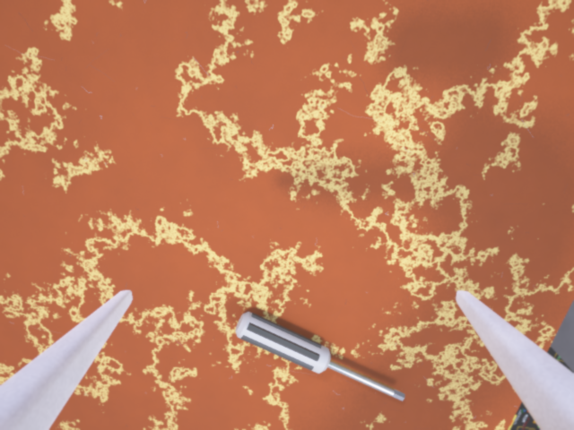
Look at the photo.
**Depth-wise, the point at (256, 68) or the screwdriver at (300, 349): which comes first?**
Between the point at (256, 68) and the screwdriver at (300, 349), the one closer to the camera is the point at (256, 68).

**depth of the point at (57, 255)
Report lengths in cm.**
Looking through the camera, the point at (57, 255) is about 28.6 cm away.

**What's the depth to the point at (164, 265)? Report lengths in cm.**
From the viewpoint of this photo, the point at (164, 265) is 28.6 cm away.

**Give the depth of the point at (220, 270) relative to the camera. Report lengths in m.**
The z-distance from the camera to the point at (220, 270) is 0.286 m.

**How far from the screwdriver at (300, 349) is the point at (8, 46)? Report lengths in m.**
The distance separating the point at (8, 46) and the screwdriver at (300, 349) is roughly 0.266 m.

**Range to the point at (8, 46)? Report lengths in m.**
Looking through the camera, the point at (8, 46) is about 0.237 m away.

